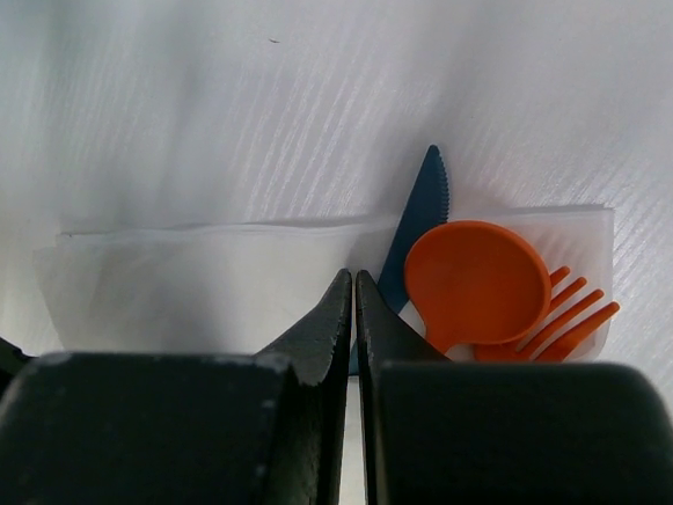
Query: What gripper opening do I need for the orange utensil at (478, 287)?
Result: around 4.0 centimetres
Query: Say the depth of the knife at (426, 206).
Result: around 13.4 centimetres
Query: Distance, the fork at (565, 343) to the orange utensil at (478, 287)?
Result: around 3.2 centimetres
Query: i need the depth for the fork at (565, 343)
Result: around 13.3 centimetres
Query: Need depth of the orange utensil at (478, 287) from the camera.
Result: around 12.9 centimetres
